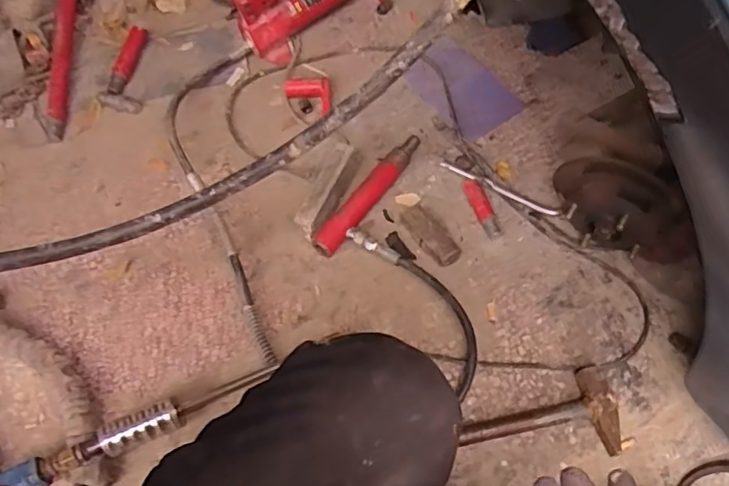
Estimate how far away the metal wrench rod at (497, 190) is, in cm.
99.2
